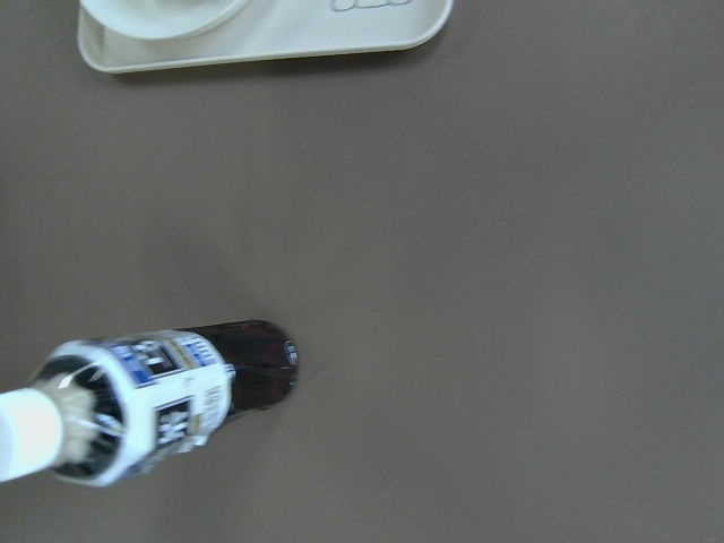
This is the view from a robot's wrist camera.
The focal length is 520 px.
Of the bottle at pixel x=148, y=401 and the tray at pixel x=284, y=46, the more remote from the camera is the tray.
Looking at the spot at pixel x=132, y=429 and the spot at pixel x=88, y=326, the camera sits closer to the spot at pixel x=132, y=429.
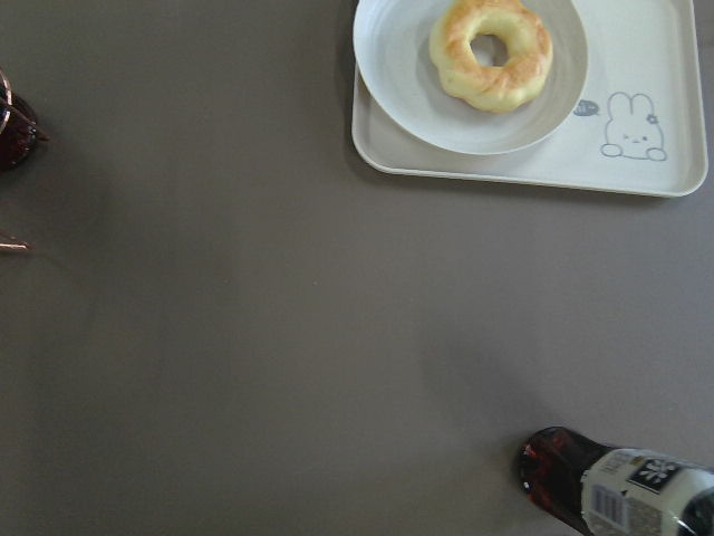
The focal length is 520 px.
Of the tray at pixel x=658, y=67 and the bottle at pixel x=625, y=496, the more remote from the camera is the tray.
